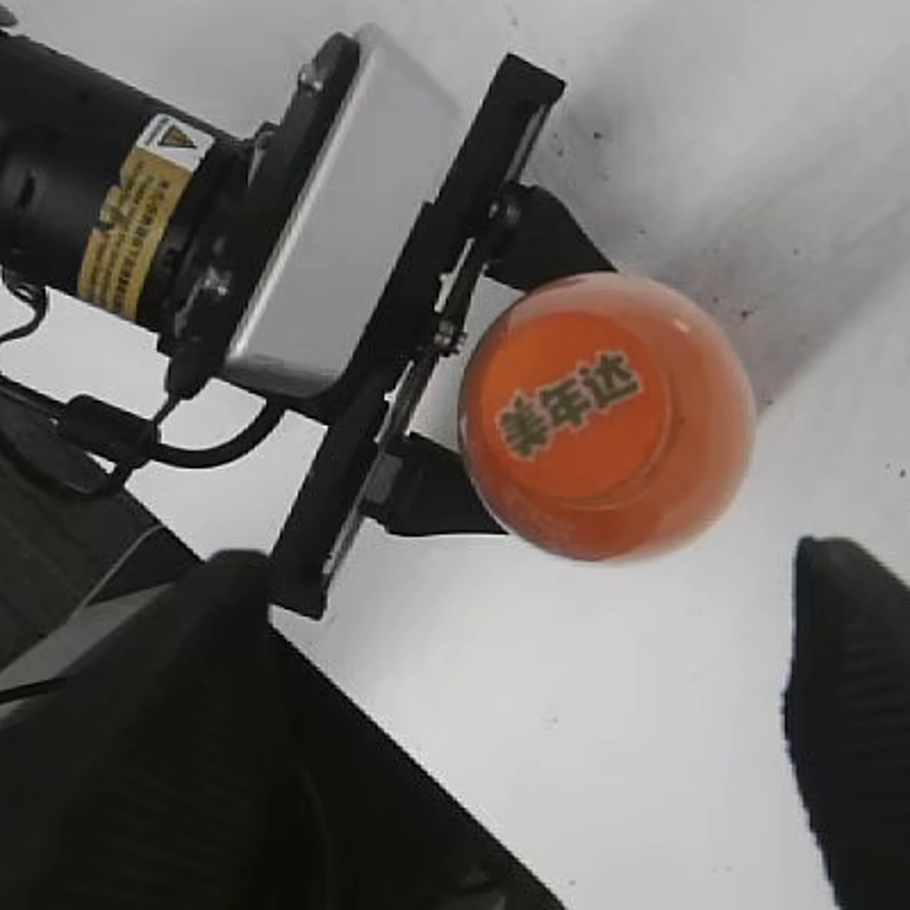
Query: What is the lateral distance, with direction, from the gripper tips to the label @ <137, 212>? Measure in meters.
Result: 0.092 meters to the left
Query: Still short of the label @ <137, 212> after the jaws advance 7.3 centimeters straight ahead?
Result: yes
